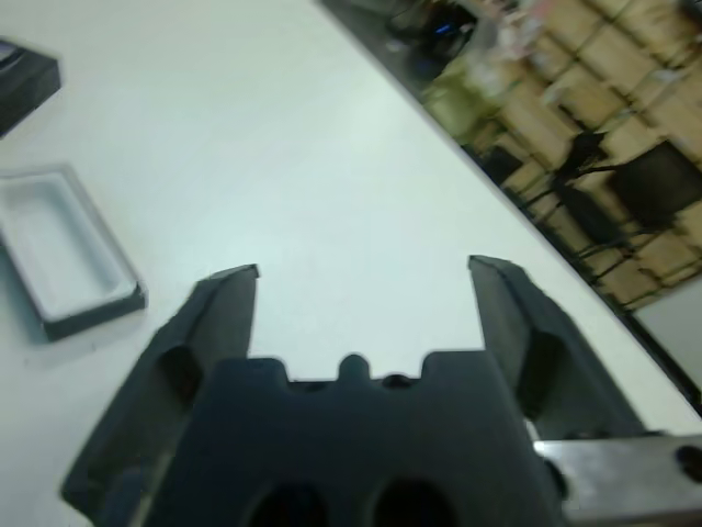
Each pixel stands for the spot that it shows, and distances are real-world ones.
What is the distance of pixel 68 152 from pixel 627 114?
8.687 ft

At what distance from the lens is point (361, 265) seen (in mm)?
335

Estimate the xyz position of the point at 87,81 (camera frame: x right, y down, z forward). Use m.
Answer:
(-0.263, -0.191, 0.302)

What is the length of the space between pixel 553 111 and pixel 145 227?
2698mm

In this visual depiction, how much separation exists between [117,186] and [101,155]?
0.037 m

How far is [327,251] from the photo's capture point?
323 millimetres

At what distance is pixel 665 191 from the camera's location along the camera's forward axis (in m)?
1.710

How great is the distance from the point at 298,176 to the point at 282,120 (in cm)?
10.5

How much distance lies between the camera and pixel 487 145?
94.84 inches

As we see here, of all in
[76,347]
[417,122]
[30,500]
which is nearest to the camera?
[30,500]

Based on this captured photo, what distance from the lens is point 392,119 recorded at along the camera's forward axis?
577 mm

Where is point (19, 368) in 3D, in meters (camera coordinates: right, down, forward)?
(-0.185, 0.047, 0.169)

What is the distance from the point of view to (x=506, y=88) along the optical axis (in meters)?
2.272

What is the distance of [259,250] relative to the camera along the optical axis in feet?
0.935

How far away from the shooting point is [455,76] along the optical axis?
7.494 feet

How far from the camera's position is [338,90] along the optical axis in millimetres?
544

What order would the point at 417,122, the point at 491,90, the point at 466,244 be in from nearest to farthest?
the point at 466,244 < the point at 417,122 < the point at 491,90

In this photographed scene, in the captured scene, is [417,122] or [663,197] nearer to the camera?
[417,122]

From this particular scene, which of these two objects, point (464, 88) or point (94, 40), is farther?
point (464, 88)

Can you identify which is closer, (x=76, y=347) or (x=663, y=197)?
(x=76, y=347)

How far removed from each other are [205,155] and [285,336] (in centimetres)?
20.4

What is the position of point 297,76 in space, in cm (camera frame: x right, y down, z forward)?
(-10.0, -31.7, 50.1)

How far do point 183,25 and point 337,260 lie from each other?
409 mm
